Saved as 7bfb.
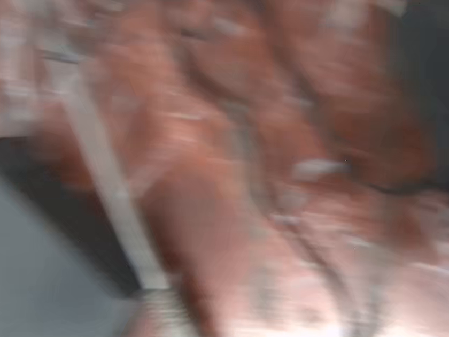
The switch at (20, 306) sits seventeen centimetres from the camera.
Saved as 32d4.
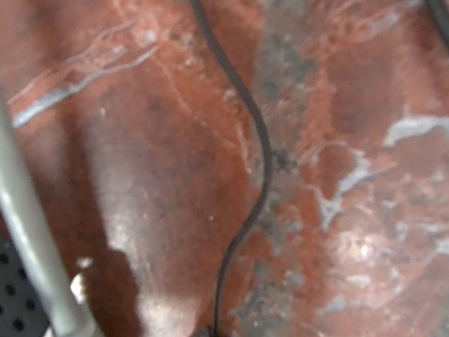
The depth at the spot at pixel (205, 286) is nine centimetres.
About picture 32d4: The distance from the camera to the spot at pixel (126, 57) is seven centimetres.
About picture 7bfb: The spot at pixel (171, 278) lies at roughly sixteen centimetres from the camera.
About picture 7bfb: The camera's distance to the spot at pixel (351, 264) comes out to twelve centimetres.
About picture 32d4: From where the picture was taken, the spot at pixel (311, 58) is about seven centimetres away.
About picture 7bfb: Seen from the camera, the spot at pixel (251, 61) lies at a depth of thirteen centimetres.
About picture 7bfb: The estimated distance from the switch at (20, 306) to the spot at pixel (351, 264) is fifteen centimetres.
